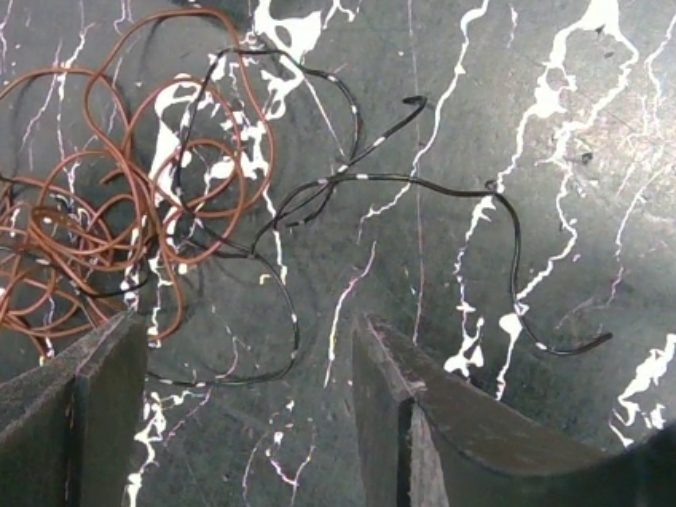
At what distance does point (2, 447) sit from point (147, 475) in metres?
0.216

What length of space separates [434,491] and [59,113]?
26.2 centimetres

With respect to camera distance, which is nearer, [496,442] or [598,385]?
[496,442]

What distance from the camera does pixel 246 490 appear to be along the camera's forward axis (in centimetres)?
25.7

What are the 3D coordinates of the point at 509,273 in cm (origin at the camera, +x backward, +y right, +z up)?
(-22.2, 5.3, -0.6)

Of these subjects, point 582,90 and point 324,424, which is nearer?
point 582,90

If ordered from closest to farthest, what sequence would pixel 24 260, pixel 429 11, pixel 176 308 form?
pixel 429 11 → pixel 176 308 → pixel 24 260

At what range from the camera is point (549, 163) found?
21.6 centimetres

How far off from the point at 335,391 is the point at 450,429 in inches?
6.48

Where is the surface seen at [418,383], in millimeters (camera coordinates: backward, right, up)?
(-100, 11, -19)

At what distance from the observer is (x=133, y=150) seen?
0.272 m

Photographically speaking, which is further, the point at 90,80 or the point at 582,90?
the point at 90,80

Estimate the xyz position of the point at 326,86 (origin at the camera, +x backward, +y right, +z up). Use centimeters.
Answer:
(-24.2, -0.5, 5.8)

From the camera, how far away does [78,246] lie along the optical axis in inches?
11.16

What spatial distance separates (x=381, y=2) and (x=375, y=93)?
0.100ft

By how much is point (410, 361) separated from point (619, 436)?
0.128 metres

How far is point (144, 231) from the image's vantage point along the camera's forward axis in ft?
0.885

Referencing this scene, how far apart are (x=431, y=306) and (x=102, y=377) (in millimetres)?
141

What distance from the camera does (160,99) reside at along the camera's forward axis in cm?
26.6

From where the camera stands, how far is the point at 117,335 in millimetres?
122

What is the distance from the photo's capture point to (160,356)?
0.270 meters

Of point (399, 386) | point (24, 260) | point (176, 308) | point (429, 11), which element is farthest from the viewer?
point (24, 260)

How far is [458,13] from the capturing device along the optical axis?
8.84 inches
